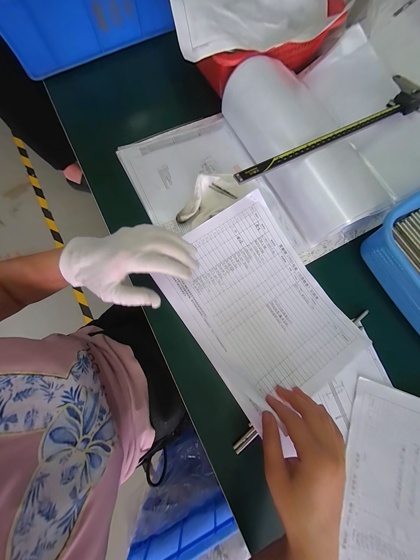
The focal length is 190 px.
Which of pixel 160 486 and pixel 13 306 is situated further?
pixel 160 486

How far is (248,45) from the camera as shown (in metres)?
0.28

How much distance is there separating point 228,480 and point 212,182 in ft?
1.60

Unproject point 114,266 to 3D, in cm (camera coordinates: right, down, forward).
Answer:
(-10.3, -1.5, 20.1)

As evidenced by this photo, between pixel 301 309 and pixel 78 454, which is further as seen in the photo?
pixel 301 309

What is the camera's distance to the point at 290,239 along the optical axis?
12.33 inches

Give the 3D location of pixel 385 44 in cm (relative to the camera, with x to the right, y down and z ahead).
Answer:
(32.8, -43.9, 34.6)

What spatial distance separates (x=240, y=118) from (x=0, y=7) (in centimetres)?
39.3

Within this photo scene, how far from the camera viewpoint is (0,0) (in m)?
0.27

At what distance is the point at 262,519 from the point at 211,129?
610 millimetres

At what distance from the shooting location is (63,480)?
16.7cm

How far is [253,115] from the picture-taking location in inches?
14.88

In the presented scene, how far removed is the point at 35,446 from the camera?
0.17 metres

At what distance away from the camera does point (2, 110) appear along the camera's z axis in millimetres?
668

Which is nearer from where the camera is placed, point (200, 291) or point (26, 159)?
point (200, 291)

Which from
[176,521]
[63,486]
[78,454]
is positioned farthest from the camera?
[176,521]

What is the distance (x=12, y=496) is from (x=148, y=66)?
2.296 ft

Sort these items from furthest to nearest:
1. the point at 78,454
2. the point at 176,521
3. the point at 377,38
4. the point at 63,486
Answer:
the point at 176,521 → the point at 377,38 → the point at 78,454 → the point at 63,486

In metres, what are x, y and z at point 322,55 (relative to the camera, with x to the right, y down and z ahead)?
(0.217, -0.433, 0.358)

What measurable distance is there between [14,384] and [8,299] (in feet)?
0.48

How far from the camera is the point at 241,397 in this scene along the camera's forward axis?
0.27 meters

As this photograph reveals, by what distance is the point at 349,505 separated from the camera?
0.24 m

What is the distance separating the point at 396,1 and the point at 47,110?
1.00 metres
